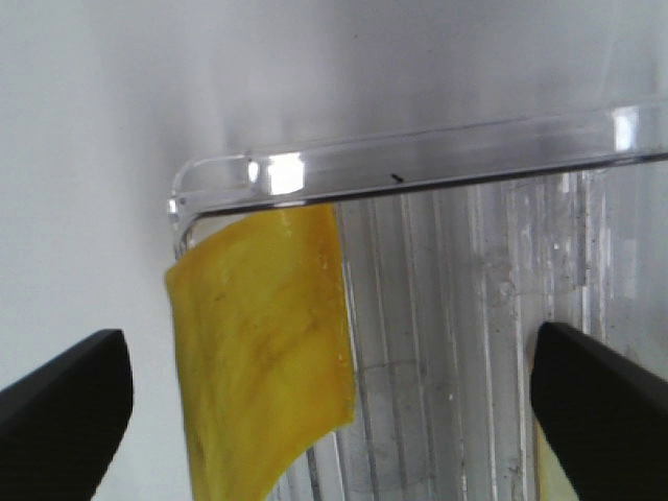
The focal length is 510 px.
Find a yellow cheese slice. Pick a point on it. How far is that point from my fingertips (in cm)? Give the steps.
Where the fingertips would meet: pixel (331, 363), depth ≈ 12.1 cm
Yellow cheese slice: pixel (258, 297), depth ≈ 15.6 cm
Forward = object depth − fingertip depth = 15.6 − 12.1 = 3.5 cm
Right of the fingertips ≈ -2.2 cm
Down from the fingertips ≈ -1.0 cm
Straight-line distance = √(forward² + right² + down²) = √(3.5² + (-2.2)² + (-1.0)²) = 4.3 cm
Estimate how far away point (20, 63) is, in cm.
16.3
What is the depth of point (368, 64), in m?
0.162
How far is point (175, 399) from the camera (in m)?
0.189
